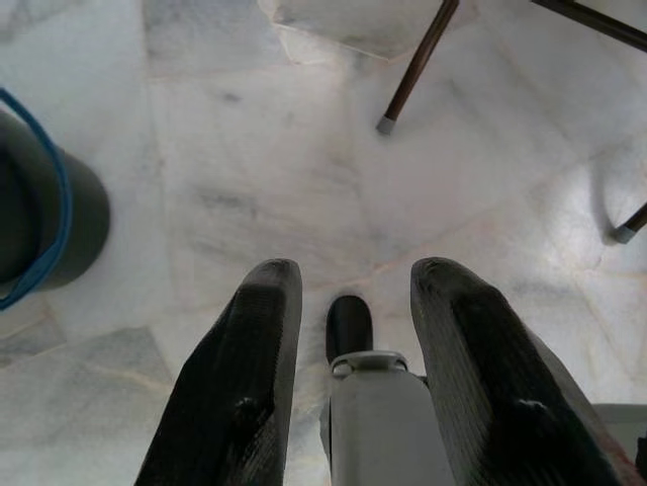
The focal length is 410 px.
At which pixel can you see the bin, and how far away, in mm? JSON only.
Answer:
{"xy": [39, 218], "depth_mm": 470}

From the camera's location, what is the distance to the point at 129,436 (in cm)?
63.4

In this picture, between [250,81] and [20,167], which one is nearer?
[20,167]

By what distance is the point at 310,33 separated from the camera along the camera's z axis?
2.227ft

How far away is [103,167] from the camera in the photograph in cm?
66.1

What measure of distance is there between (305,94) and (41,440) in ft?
2.23

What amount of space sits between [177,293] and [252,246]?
0.14 metres

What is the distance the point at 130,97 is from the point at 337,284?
0.46m

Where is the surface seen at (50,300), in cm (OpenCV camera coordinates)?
(-44.0, 8.1, 64.6)

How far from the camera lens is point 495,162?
66.7 cm

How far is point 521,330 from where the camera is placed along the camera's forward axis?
0.215ft

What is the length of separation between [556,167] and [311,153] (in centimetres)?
39.9

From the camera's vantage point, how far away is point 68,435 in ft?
2.08

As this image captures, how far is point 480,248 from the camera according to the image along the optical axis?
0.66 meters

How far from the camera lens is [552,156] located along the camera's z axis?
0.67 meters

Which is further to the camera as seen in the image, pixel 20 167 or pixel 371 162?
pixel 371 162

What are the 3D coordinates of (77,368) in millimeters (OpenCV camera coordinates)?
(-392, 186, 639)
